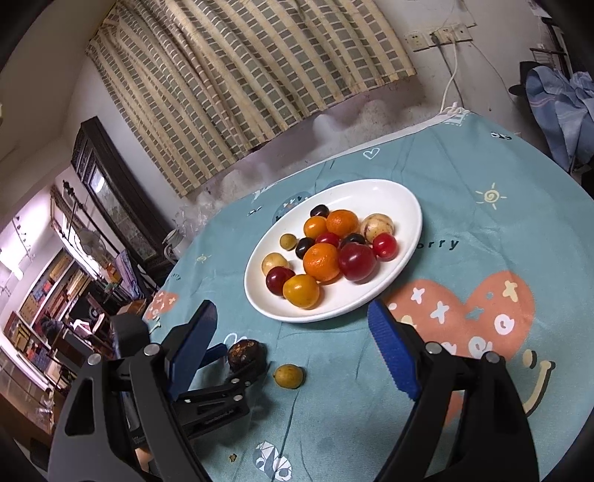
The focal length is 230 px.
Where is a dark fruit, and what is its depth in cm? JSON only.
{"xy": [279, 275], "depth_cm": 27.2}
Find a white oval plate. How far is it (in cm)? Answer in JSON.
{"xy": [366, 196], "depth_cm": 33.6}
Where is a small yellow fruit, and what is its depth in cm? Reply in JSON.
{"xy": [287, 375], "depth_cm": 18.3}
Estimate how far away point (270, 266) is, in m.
0.308
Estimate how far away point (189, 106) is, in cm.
88.1
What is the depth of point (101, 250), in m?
1.849
